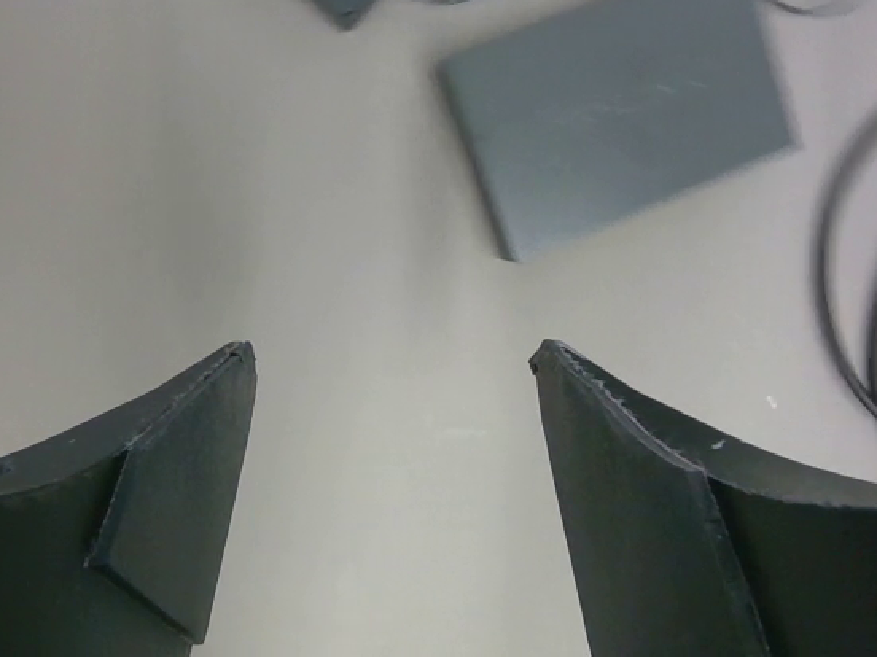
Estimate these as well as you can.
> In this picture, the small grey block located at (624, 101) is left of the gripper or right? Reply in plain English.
Relative to the end effector, the small grey block located at (624, 101) falls on the right.
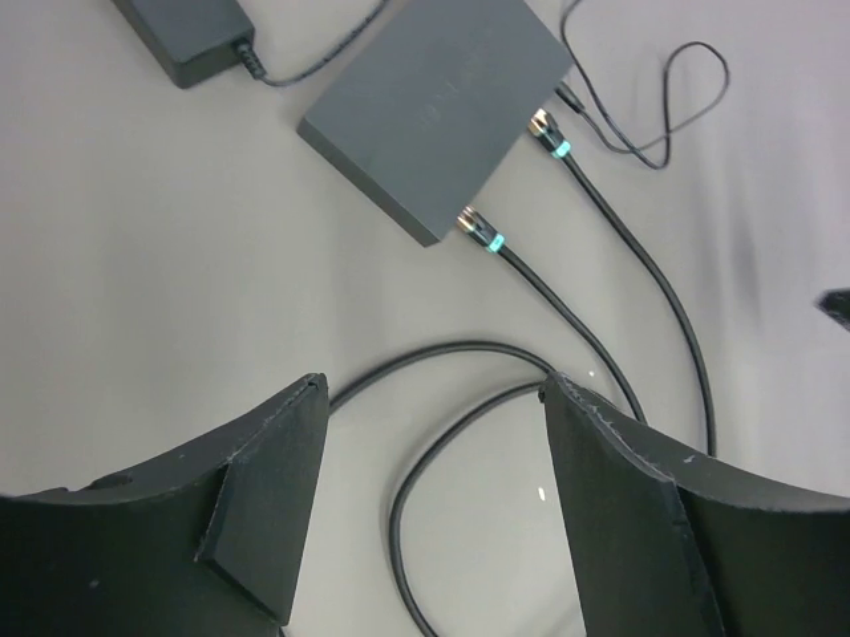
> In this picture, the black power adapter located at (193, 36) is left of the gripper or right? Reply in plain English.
Relative to the end effector, the black power adapter located at (193, 36) falls on the left.
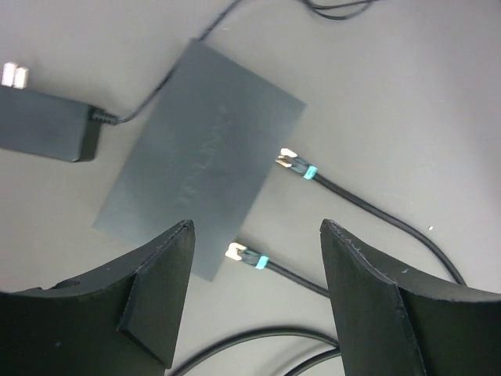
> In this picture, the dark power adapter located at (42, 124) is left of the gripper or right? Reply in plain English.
Relative to the end effector, the dark power adapter located at (42, 124) falls on the left.
